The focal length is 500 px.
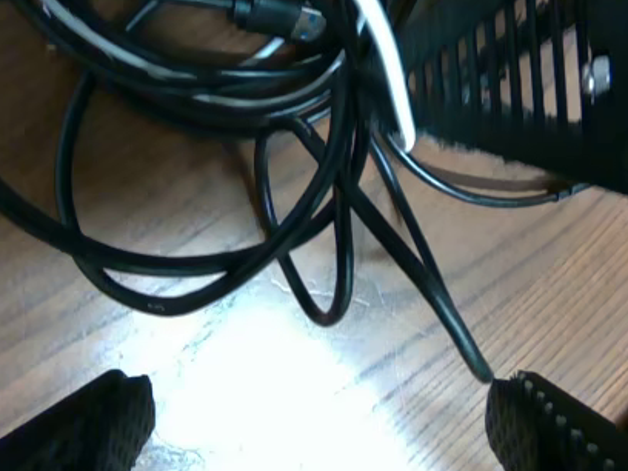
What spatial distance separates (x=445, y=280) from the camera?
21.3 centimetres

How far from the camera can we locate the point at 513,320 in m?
0.229

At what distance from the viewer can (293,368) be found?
193mm

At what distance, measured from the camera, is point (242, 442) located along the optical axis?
0.620 ft

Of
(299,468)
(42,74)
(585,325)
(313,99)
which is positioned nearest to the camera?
(42,74)

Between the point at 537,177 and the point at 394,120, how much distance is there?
0.117 meters

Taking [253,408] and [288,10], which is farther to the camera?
[253,408]

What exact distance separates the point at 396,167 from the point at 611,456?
145 millimetres

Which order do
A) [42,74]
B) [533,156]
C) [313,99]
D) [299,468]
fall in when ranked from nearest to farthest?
1. [533,156]
2. [42,74]
3. [313,99]
4. [299,468]

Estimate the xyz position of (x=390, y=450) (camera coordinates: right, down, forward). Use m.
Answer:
(0.032, 0.091, 0.213)

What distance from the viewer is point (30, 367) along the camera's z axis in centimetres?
16.0

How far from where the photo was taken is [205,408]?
0.598 ft

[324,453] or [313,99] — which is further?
[324,453]

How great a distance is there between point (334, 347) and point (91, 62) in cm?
13.1

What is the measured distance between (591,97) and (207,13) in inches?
4.95

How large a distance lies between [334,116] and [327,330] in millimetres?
82

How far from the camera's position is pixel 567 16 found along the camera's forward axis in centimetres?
9.3

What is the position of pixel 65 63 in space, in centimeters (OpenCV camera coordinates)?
(-7.7, -5.3, 15.3)

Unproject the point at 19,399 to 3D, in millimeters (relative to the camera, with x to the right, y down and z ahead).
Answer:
(-93, 52, 160)

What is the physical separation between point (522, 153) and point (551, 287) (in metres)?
0.151

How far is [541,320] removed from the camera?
0.235 m

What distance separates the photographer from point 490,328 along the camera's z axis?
224mm

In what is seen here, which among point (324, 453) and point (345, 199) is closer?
point (345, 199)
